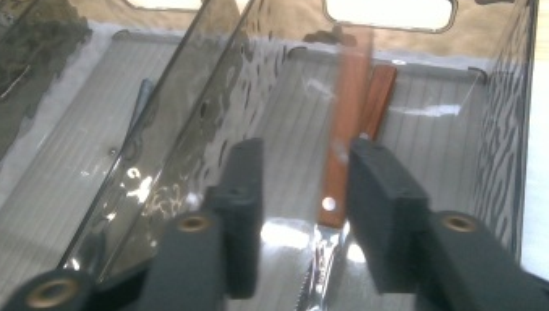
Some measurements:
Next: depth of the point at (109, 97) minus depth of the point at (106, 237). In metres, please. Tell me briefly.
0.131 m farther.
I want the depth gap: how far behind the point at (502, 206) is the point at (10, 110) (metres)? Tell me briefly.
Around 0.119 m, I think.
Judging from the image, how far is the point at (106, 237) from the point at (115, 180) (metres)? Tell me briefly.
I'd say 0.029 m.
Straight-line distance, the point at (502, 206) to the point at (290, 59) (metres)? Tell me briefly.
Close to 0.190 m.
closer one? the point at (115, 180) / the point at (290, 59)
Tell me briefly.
The point at (115, 180) is nearer the lens.
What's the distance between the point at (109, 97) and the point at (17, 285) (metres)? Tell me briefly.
Looks like 0.159 m.
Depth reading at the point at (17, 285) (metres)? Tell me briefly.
0.244 m or so.
